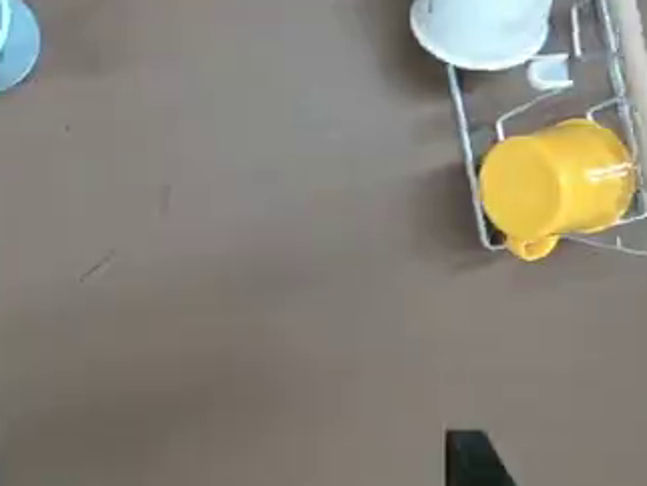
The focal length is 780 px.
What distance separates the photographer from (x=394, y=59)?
61.8 cm

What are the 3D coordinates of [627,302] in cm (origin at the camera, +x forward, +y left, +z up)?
(65.4, -24.4, -4.6)

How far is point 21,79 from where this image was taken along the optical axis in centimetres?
59.2

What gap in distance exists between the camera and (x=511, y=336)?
2.127 feet

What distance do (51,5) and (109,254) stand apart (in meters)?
0.204

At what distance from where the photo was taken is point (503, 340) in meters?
0.648

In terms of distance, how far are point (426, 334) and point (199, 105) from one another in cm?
25.8

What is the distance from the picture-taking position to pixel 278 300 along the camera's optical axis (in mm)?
629

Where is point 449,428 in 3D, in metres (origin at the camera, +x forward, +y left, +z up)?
(0.651, -0.099, -0.148)

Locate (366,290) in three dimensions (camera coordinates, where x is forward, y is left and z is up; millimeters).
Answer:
(634, -34, -36)

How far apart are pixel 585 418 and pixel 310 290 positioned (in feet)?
0.808

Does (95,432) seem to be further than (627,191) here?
Yes

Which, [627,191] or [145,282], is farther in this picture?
[145,282]

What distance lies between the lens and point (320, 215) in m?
0.625

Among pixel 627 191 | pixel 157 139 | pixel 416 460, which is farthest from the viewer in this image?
pixel 416 460

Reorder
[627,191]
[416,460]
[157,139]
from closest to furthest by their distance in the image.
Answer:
[627,191], [157,139], [416,460]

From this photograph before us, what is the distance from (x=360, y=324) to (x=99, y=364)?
21.1 centimetres

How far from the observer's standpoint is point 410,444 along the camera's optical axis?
650 millimetres

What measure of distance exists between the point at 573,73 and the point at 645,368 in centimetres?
24.6

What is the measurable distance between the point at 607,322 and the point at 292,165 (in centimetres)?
28.5

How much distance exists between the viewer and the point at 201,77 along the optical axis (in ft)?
1.988

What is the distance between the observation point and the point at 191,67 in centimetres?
60.4

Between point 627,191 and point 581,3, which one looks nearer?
point 627,191
